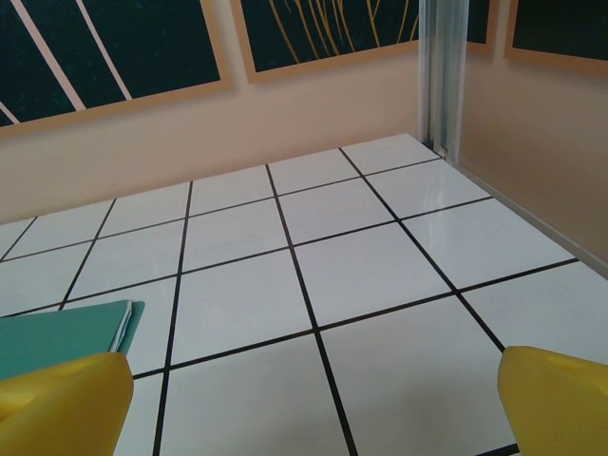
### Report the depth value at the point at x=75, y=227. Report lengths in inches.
~16.9 inches

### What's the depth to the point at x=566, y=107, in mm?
~322 millimeters

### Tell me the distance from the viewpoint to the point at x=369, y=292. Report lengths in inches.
~10.6 inches

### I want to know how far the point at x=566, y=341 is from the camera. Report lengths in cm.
~21.3 centimeters

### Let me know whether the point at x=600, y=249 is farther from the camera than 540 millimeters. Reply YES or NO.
NO

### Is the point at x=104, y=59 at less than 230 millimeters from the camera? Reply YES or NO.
NO

